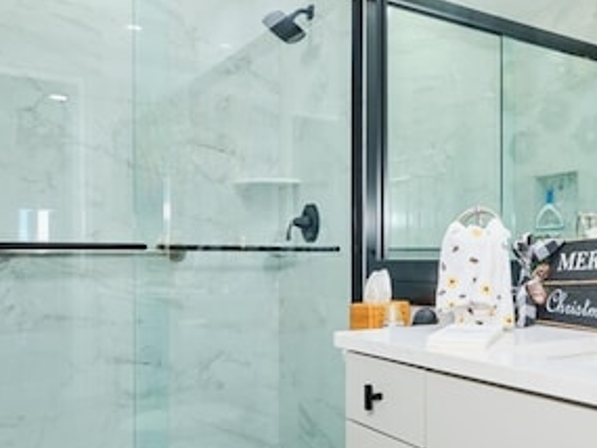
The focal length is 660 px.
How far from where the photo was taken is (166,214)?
99.9 inches

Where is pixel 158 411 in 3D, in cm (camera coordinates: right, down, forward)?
(-50, 70, 262)

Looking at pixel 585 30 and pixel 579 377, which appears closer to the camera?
pixel 579 377

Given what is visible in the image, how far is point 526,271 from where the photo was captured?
1.54m

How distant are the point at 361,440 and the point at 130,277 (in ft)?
4.95

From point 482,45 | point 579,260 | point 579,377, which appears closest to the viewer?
point 579,377

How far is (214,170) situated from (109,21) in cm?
72

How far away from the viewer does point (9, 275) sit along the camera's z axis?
2670 millimetres

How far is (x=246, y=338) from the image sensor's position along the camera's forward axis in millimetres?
2811

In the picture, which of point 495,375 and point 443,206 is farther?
point 443,206

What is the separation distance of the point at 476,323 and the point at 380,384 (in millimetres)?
245

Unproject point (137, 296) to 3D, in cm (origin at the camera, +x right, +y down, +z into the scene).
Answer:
(-56, 27, 260)

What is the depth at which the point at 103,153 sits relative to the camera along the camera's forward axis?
278cm

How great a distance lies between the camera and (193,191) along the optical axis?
256 cm

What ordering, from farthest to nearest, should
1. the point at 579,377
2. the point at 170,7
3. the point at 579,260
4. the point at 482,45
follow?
the point at 170,7 > the point at 482,45 > the point at 579,260 > the point at 579,377

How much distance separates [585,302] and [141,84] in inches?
74.4

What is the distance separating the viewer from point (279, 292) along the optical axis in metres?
2.76

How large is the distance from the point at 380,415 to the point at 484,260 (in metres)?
0.39

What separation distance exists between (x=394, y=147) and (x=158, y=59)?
0.99 meters

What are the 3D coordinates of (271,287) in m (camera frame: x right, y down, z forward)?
(-0.09, 0.26, 2.77)

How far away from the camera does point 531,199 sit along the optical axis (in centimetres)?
167

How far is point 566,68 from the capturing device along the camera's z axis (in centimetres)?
156
